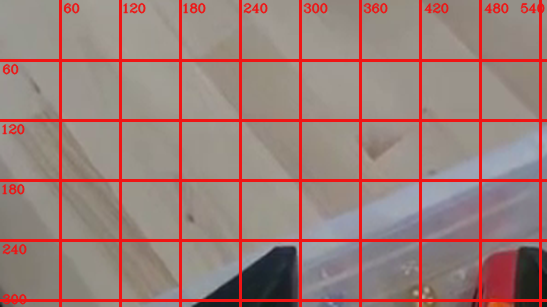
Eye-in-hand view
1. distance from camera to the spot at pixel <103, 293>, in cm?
38.6
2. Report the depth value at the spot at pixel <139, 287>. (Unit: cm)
38.2
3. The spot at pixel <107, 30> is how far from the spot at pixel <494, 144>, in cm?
27.3
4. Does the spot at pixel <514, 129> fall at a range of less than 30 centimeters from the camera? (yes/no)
No.
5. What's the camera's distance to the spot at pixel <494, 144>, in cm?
35.8
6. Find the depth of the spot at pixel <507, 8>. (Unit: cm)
37.8
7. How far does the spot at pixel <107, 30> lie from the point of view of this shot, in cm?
43.6
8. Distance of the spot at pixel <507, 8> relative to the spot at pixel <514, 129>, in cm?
8.3
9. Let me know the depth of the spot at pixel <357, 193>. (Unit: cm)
36.7
